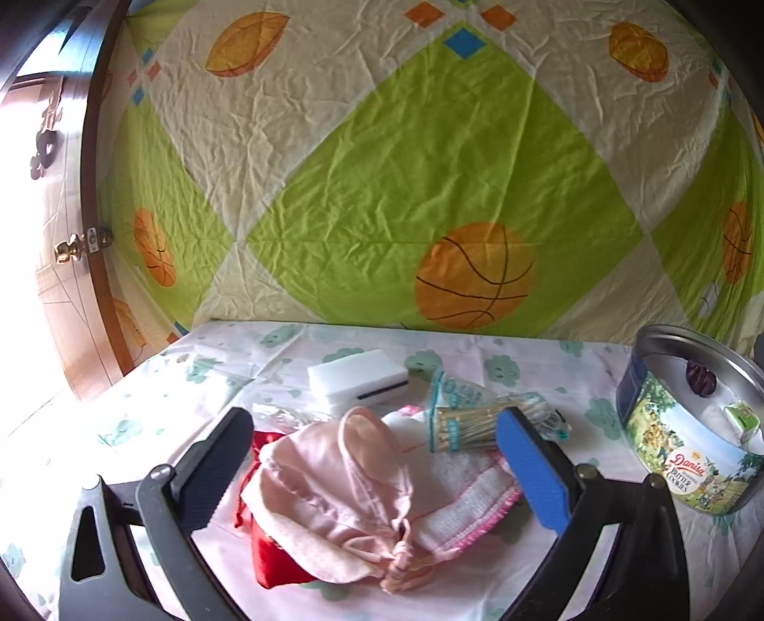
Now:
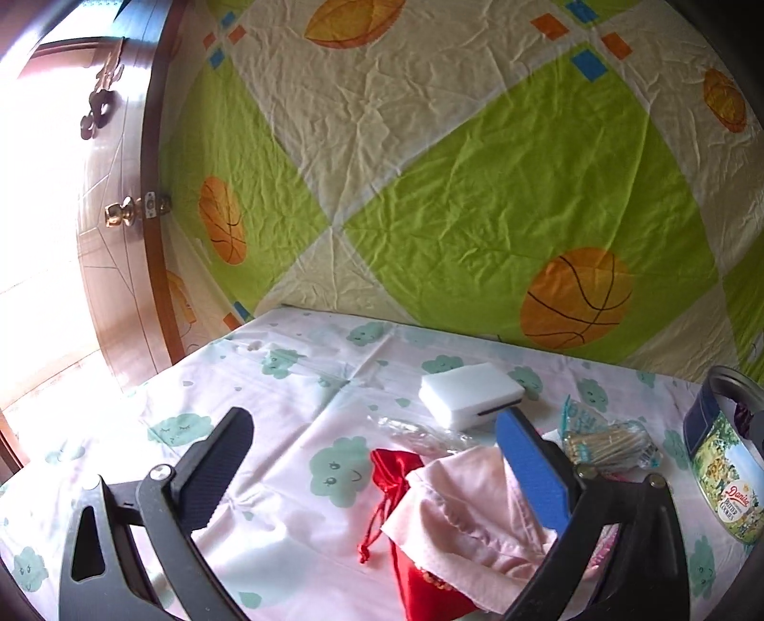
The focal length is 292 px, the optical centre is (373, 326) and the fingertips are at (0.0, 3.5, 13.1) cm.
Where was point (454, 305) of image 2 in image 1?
[351, 299]
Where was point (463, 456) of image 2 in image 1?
[306, 430]
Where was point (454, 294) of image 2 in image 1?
[347, 289]
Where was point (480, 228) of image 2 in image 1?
[360, 223]
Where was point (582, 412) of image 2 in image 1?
[462, 387]
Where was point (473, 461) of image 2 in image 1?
[314, 435]
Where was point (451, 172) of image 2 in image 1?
[328, 176]
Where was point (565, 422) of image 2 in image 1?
[437, 398]
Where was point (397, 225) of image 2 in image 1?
[288, 232]
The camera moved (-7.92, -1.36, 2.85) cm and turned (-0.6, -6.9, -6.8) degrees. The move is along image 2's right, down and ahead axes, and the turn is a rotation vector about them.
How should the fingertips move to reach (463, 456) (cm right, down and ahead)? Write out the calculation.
In image 1: (306, 430)
Lens distortion: too large to triangulate
Depth by eye ≈ 14.8 cm
Right of the camera ≈ 5.1 cm
Down from the camera ≈ 7.3 cm
Offset = (right, down, depth) − fingertips = (5.1, 7.3, 14.8) − (0.0, 3.5, 13.1) = (5.1, 3.8, 1.7) cm
Between the fingers? no
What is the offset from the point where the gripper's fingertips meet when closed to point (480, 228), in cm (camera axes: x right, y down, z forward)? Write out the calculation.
In image 1: (360, 223)
Lens distortion: too large to triangulate
Depth by eye ≈ 29.0 cm
Right of the camera ≈ 11.6 cm
Down from the camera ≈ -10.6 cm
Offset = (right, down, depth) − fingertips = (11.6, -10.6, 29.0) − (0.0, 3.5, 13.1) = (11.6, -14.1, 15.9) cm
Between the fingers? no
